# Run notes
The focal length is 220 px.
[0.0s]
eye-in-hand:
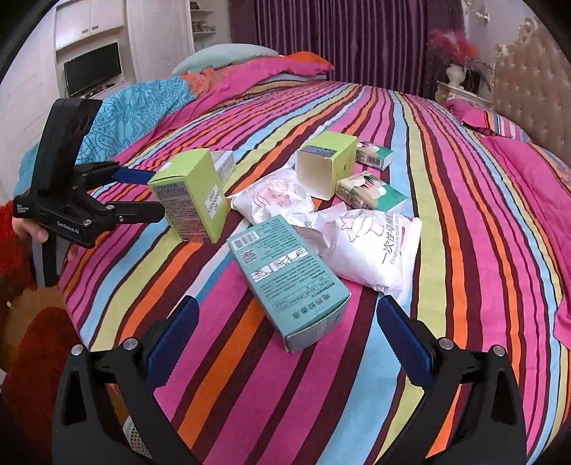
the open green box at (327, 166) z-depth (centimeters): 22.0
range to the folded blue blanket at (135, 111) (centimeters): 42.4
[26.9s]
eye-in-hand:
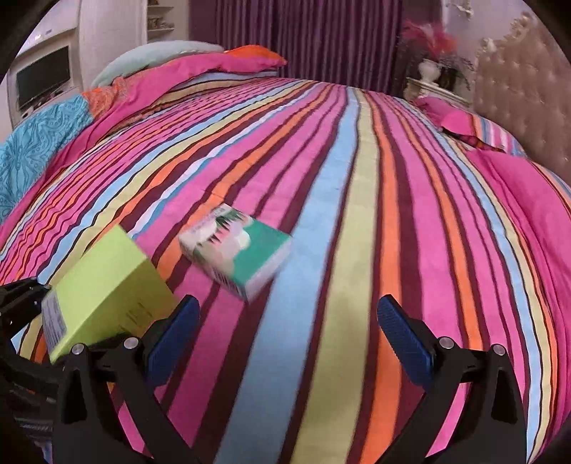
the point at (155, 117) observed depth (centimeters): 47.1
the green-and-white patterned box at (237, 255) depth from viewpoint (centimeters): 13.8
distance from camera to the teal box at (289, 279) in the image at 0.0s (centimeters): 12.9
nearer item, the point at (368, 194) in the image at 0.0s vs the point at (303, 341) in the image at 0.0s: point at (303, 341) in the image at 0.0s
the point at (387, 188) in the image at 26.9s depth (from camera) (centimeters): 24.3
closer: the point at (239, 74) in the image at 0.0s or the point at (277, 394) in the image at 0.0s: point at (277, 394) in the image at 0.0s
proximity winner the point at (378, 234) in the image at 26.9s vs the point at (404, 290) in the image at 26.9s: point at (404, 290) in the image at 26.9s
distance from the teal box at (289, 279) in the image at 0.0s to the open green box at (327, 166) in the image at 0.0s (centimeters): 14.0
